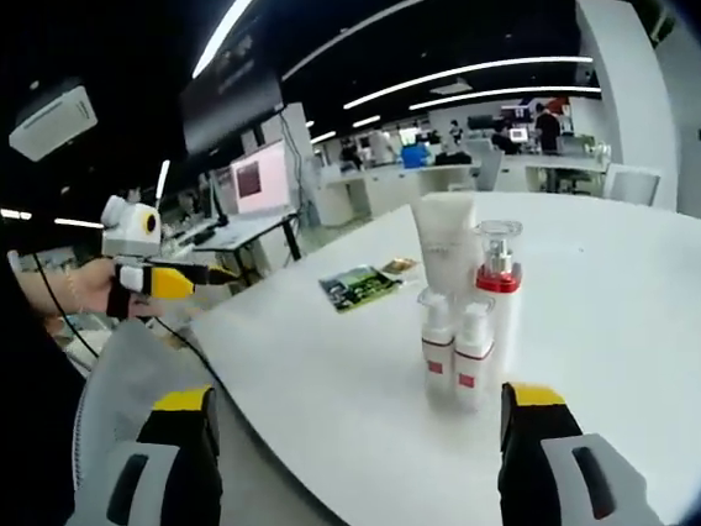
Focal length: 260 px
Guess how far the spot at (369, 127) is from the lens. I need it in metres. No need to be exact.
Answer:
5.17
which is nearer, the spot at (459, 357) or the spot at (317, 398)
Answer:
spot at (459, 357)
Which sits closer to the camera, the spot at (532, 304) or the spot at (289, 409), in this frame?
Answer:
spot at (289, 409)
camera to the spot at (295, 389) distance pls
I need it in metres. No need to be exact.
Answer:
0.30
